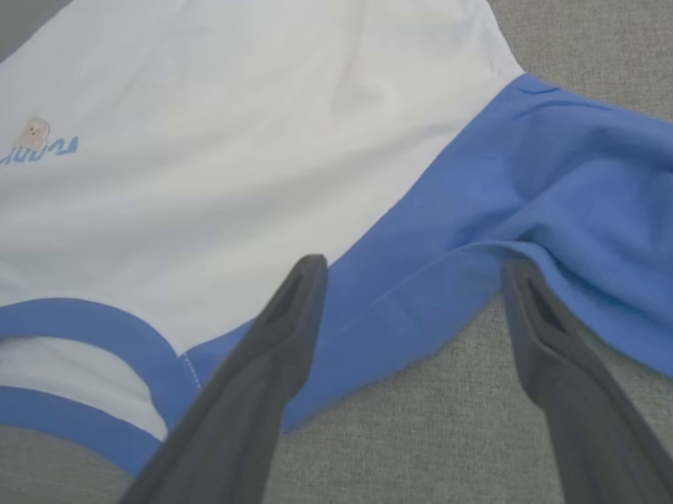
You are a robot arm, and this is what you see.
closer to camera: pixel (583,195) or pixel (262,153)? Pixel (583,195).
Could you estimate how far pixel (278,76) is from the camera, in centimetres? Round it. Around 23 cm.
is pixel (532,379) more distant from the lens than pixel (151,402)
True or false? False.
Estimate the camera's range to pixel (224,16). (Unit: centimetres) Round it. Around 26 cm.
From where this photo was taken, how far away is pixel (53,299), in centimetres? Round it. Around 23 cm.
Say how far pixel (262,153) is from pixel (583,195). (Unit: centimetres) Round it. Around 15 cm.
